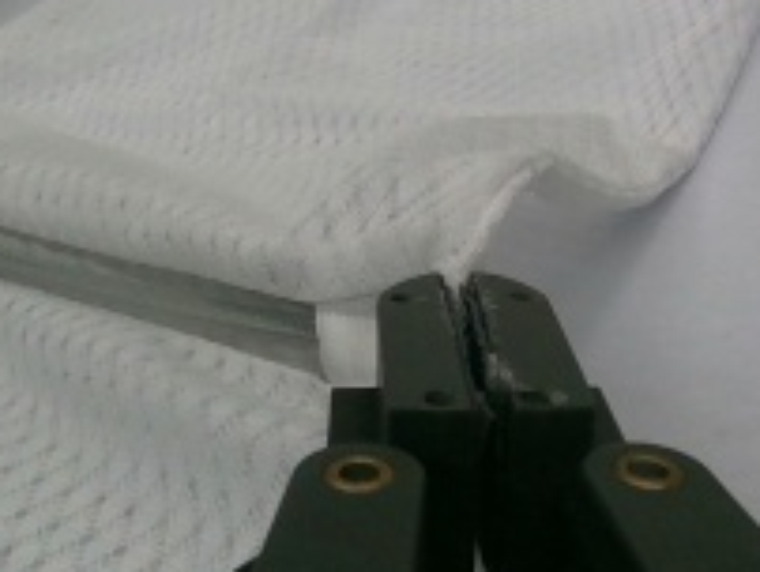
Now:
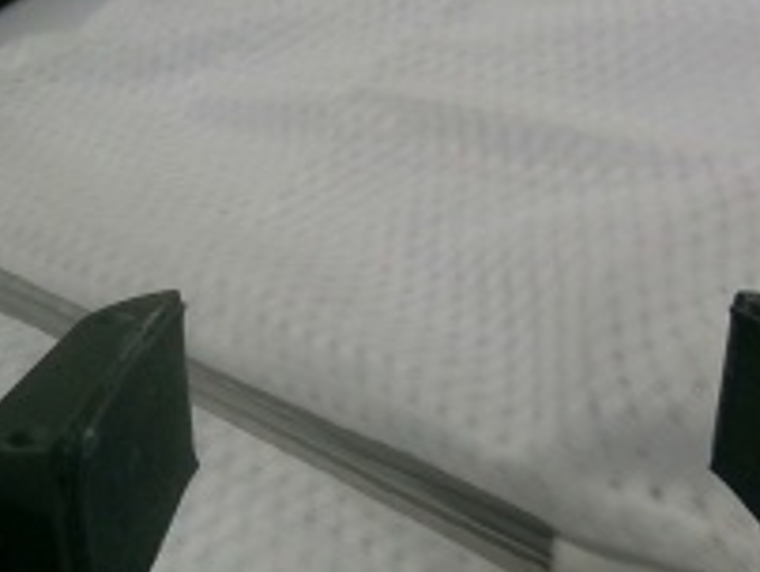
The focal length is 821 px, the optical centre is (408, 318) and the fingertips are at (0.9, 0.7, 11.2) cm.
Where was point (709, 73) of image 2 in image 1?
[550, 79]
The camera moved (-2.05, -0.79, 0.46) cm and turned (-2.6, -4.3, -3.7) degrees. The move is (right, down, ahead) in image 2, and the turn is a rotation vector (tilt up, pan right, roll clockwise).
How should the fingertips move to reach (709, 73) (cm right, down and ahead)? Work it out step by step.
Match in image 1: (550, 79)
Lens distortion: small
Without the rotation = (550, 79) rotated by (2.6, 4.3, 3.7) degrees = (634, 46)
Disparity in x = 634 − 709 = -75 px
Pixels from centre = 634 − 408 = 226 px
Depth = (focal length × move right − pixels from centre × move ahead) ÷ disparity = (821 × (-2.05) − 226 × 0.46) ÷ (-75) = (-1683.05 − 103.96) ÷ (-75) = -1787.01 ÷ (-75) = 23.8 cm
Right of the camera = (x − centre x) × depth ÷ focal length = (709 − 408) × 23.8 ÷ 821 = 8.7 cm
Down from the camera = (y − centre y) × depth ÷ focal length = (73 − 318) × 23.8 ÷ 821 = -7.1 cm
Offset = (right, down, depth) − fingertips = (8.7, -7.1, 23.8) − (0.9, 0.7, 11.2) = (7.8, -7.8, 12.6) cm
If I closed now, would that point be between the fingertips? no
